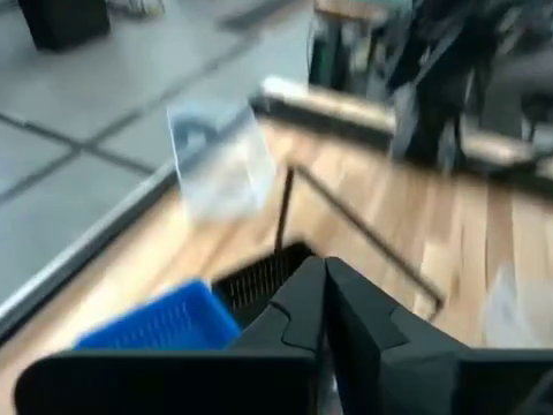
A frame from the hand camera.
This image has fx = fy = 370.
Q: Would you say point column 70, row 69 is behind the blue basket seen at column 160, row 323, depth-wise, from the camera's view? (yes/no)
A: Yes.
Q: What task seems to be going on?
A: Perhaps sorting items into baskets
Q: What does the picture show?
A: A blurry view over a black gripper of a wooden tabletop with a blue basket, a black basket and a clear plastic bag or packet.
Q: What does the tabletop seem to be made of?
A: Light wood
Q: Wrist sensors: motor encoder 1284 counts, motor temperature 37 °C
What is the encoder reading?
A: 1284 counts
